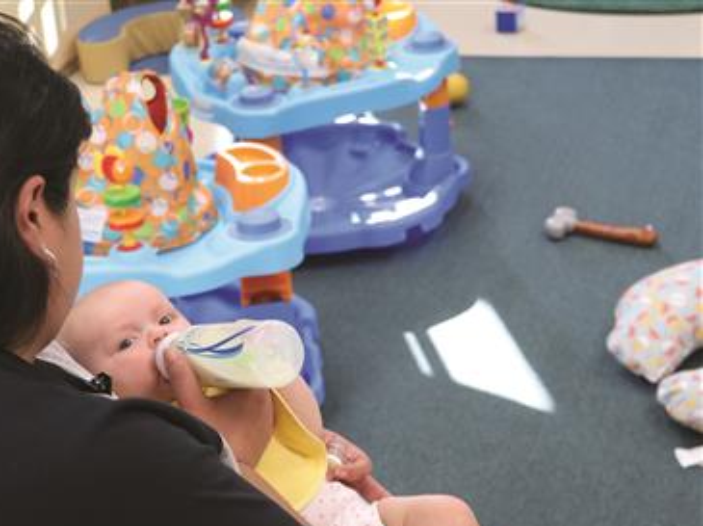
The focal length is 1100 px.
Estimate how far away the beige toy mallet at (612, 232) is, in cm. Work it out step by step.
Endpoints: (544, 221), (657, 231)
Physical size ~ 28.9 cm
Apparent size = sqrt((657 - 544)**2 + (231 - 221)**2) = 113 px
Depth = focal length * physical size / apparent size = 1100 * 28.9 / 113 = 281.3 cm
